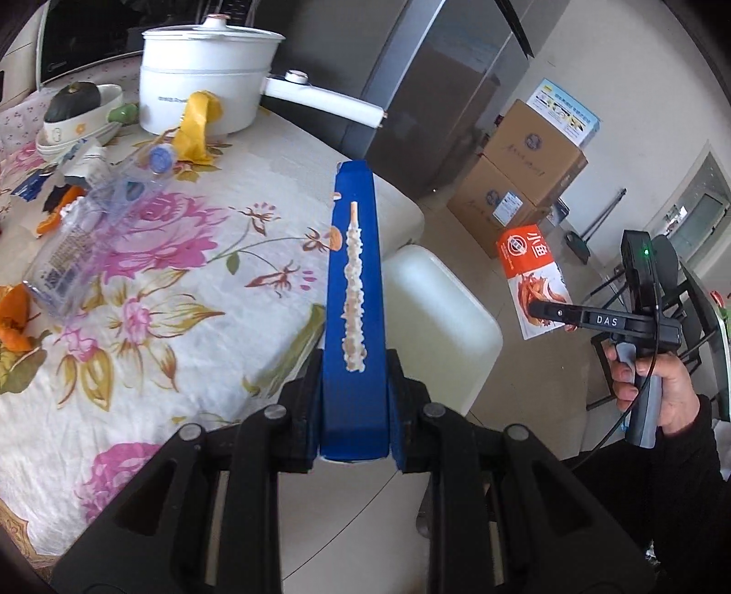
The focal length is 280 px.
What's the depth to the point at (193, 380)? (Unit: cm) Reply in plain English.
I'd estimate 17.0 centimeters.
Camera distance of the point at (362, 286)? (Unit: cm) Reply in plain English.
The point at (362, 286) sits about 11.7 centimeters away.
How far back from the lens is the point at (437, 55)? (Unit: cm) Reply in plain English.
Close to 40.9 centimeters.
Out of the point at (398, 161) and the point at (210, 70), which one is the farther away? Reply in plain English.
It would be the point at (398, 161).
I'm trying to tell which is farther from the camera, the point at (482, 261) or the point at (522, 256). Reply in plain English.
The point at (482, 261) lies farther out.
how far is the point at (193, 380) from the point at (398, 161) in real life
(Unit: cm) Reply in plain English.
They're about 69.4 centimeters apart.
